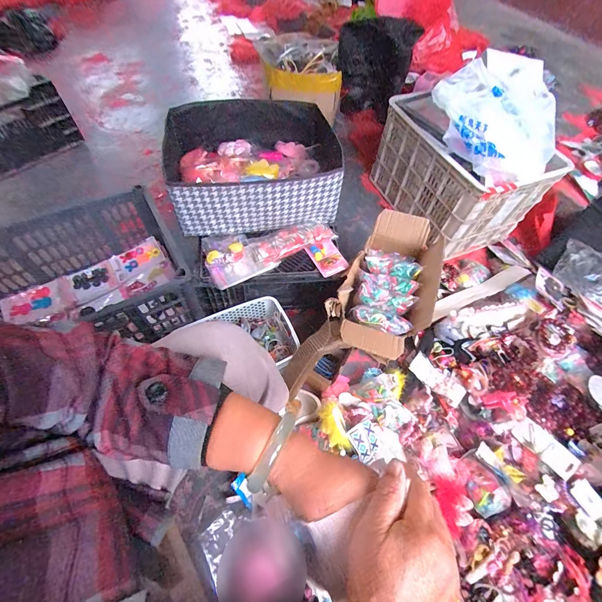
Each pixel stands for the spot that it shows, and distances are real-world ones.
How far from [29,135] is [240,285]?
111.4 centimetres

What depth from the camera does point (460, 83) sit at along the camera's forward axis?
33.49 inches

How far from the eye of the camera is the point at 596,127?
123.1 cm

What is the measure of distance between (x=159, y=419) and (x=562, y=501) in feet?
2.85

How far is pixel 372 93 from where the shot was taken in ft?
4.46

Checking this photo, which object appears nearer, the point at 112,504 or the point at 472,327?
the point at 112,504

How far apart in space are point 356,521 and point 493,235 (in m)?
1.13

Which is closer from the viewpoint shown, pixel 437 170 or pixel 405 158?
pixel 437 170

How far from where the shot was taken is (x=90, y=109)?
63.25 inches

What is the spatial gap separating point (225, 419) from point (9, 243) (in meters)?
0.85

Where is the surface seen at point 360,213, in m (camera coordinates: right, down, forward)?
(0.230, -0.336, 1.204)

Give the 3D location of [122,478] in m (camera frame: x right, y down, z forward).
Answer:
(-0.202, 0.201, 0.352)

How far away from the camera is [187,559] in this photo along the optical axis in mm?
626

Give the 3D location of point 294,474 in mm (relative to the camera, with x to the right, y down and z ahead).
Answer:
(-6, 146, 262)

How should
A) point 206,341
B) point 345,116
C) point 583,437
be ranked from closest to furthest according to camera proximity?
1. point 206,341
2. point 583,437
3. point 345,116

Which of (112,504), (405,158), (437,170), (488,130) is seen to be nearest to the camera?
(112,504)

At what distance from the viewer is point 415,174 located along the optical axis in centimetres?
104.8

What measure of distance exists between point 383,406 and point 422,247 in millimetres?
438

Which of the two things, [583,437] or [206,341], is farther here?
[583,437]

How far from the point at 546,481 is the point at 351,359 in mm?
505

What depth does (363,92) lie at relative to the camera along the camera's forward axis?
1.35 metres

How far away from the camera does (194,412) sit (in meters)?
0.27

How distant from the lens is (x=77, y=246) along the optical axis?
84.3cm
